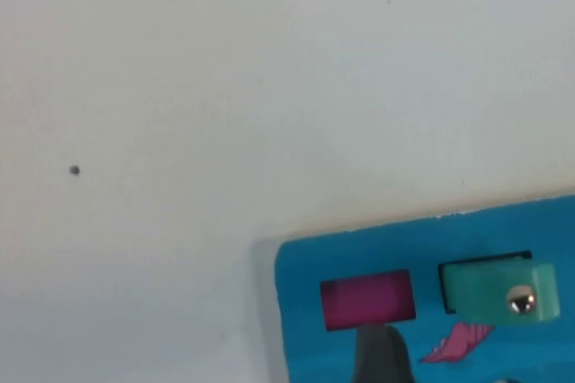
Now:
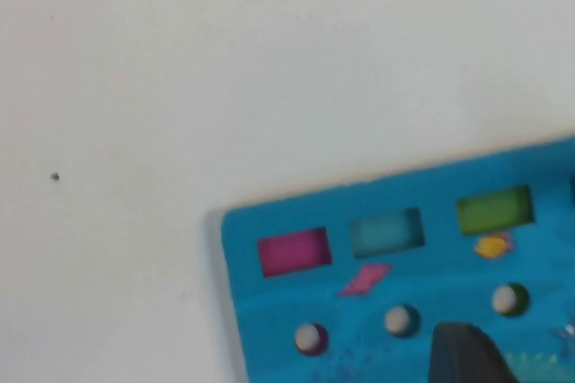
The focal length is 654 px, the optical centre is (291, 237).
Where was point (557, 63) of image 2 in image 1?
out of view
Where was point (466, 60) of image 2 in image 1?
out of view
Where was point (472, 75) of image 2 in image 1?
out of view
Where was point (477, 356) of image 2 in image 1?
on the gripper
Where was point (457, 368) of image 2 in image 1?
on the gripper
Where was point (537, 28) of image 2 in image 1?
out of view
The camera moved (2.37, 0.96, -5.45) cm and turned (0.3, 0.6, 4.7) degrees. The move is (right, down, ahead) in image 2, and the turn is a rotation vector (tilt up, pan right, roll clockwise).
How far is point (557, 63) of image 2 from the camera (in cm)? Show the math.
Same point in image 1: out of view, so can't triangulate
Estimated depth ≈ 21.4 cm
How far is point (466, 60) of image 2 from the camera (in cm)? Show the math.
Same point in image 1: out of view, so can't triangulate
Estimated depth ≈ 21.4 cm
